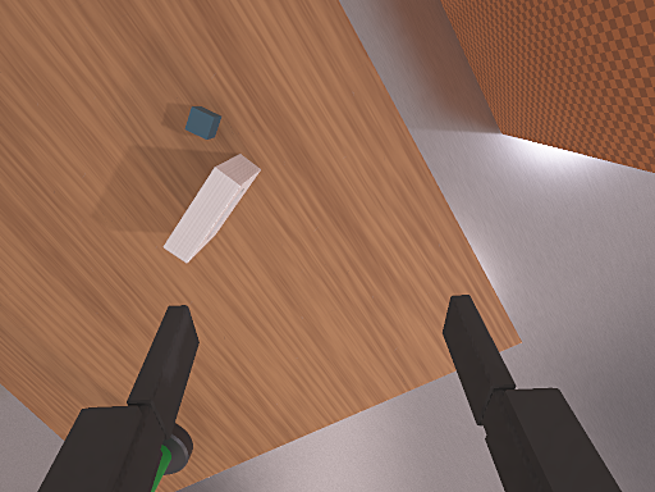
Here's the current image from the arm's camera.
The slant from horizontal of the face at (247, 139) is 0°.
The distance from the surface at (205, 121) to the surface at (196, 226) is 10.2 cm.
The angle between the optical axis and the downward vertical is 22°.
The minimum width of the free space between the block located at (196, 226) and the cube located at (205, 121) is 3.0 cm.
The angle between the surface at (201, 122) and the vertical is 90°.
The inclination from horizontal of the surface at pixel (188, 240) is 0°.
